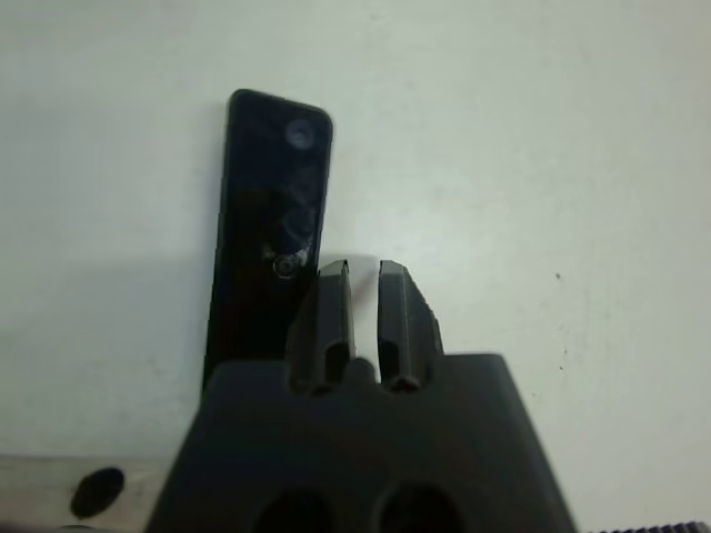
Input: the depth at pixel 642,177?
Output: 15.6 centimeters
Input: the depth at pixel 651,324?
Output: 17.3 centimeters
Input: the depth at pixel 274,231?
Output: 10.0 centimeters
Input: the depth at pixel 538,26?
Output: 12.6 centimeters
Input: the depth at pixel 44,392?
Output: 9.2 centimeters
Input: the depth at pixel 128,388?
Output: 10.0 centimeters
